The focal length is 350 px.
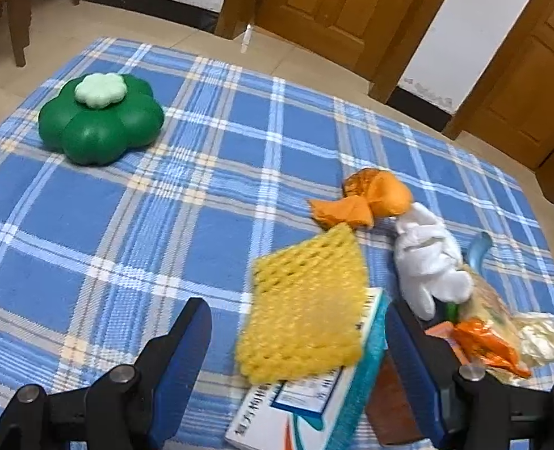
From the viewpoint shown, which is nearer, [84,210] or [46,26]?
[84,210]

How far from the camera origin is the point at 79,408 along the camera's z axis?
67 mm

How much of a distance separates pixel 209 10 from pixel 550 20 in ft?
6.14

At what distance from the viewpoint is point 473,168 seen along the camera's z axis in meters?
0.37

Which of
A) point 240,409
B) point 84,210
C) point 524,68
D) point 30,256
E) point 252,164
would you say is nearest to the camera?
point 240,409

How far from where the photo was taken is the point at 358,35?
1.69 meters

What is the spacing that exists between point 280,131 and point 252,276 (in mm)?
145

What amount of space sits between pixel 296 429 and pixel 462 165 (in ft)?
1.17

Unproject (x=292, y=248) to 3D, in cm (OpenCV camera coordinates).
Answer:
(0.8, 1.3, 18.9)

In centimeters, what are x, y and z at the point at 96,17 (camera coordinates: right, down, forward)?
(-103.2, -113.3, 149.8)

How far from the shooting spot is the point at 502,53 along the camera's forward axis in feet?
4.25

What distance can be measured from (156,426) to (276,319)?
93 mm

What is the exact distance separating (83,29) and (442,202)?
6.155ft

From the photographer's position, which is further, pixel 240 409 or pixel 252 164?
pixel 252 164

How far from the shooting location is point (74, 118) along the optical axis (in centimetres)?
19.8

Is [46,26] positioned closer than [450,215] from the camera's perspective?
No

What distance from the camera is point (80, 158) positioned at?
0.20 meters

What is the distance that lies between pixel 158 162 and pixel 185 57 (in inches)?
6.61

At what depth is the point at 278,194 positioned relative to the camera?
245 millimetres

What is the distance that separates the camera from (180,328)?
0.10 meters

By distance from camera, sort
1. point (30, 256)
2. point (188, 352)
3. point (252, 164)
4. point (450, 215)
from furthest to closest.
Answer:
1. point (450, 215)
2. point (252, 164)
3. point (30, 256)
4. point (188, 352)

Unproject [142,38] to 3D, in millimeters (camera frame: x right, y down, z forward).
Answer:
(-681, -904, 1453)

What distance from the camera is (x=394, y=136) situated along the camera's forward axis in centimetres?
35.0
